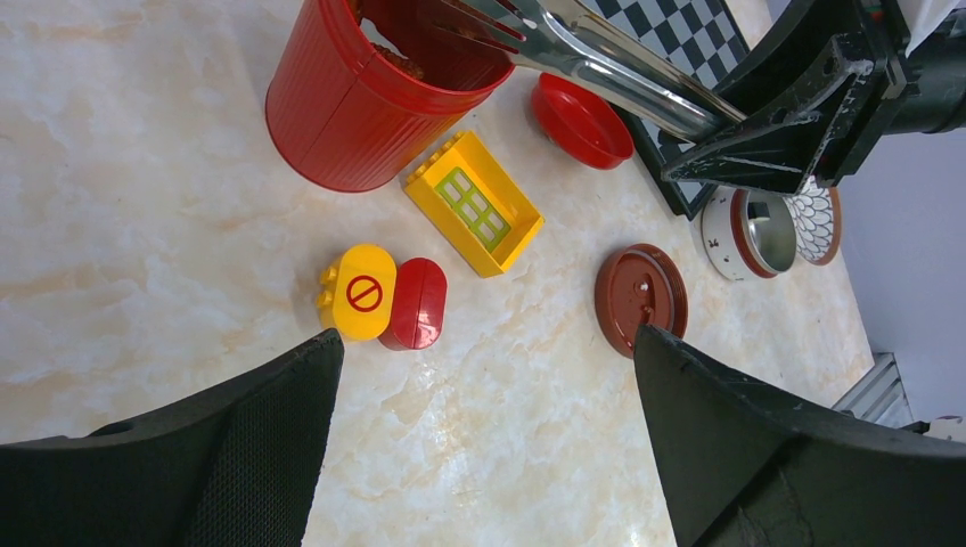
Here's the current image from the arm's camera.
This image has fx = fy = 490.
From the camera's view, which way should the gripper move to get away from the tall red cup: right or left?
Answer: right
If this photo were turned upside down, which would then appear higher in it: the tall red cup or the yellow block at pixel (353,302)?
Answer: the yellow block
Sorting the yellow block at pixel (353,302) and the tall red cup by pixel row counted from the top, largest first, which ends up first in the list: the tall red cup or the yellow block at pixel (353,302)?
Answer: the yellow block
